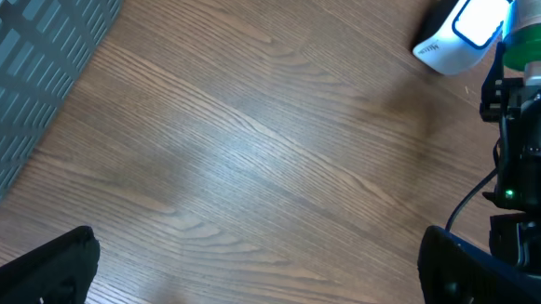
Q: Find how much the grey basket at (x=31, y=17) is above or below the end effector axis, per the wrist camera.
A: Offset is 0.057 metres up.
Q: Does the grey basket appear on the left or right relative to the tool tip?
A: Confirmed: left.
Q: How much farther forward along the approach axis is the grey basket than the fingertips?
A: Around 0.136 metres to go.
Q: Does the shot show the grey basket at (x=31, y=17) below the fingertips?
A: No.
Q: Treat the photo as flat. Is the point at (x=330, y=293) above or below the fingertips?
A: In the photo, the point at (x=330, y=293) is below the fingertips.
